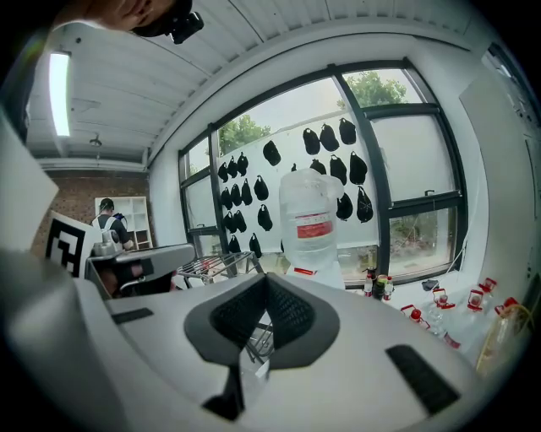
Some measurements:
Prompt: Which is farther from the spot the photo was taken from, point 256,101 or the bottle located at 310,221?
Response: Point 256,101

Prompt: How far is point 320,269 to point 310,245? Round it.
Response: 5 in

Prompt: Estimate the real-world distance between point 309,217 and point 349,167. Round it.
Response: 28 in

